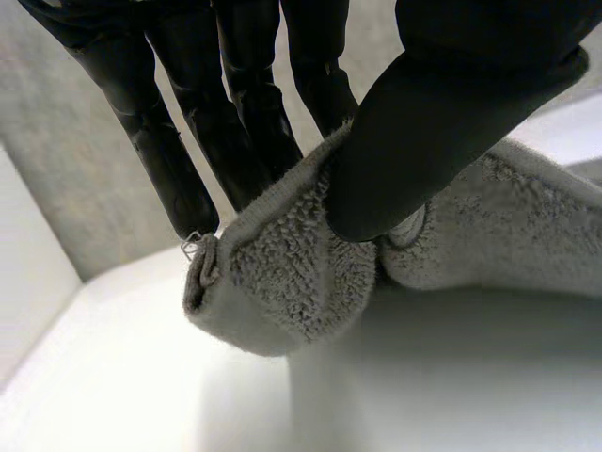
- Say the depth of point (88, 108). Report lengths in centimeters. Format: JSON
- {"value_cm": 61.6}
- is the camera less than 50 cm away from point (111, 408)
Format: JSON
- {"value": true}
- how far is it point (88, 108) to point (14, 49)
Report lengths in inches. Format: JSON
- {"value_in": 5.0}
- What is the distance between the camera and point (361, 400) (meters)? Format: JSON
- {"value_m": 0.256}
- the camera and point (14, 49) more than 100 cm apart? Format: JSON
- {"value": false}
